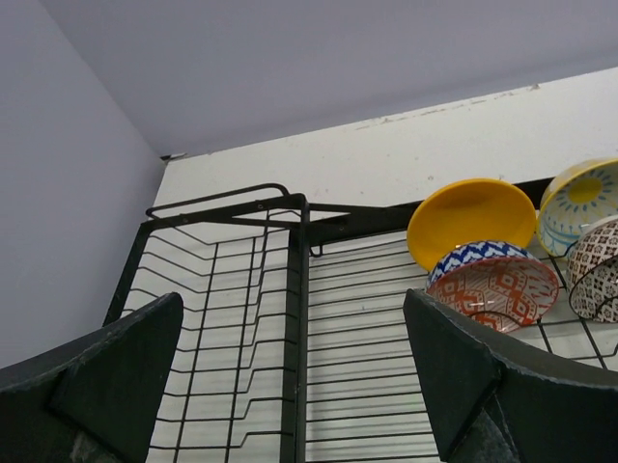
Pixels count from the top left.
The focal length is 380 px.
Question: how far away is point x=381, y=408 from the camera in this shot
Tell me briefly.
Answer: Estimated at 37.1 cm.

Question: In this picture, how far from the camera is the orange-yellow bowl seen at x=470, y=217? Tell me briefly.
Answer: Estimated at 38.3 cm.

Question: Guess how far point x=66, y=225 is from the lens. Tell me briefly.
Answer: Its depth is about 52.4 cm.

